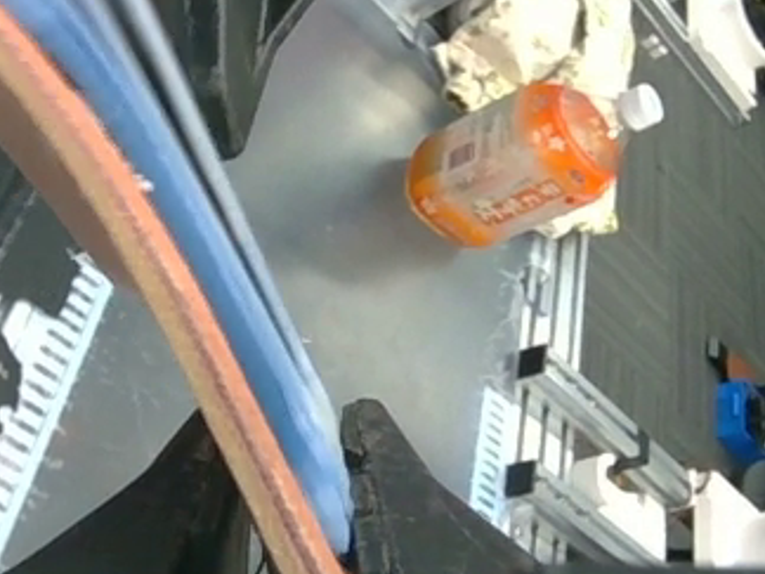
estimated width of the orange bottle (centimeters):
9.9
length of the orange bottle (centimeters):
20.2
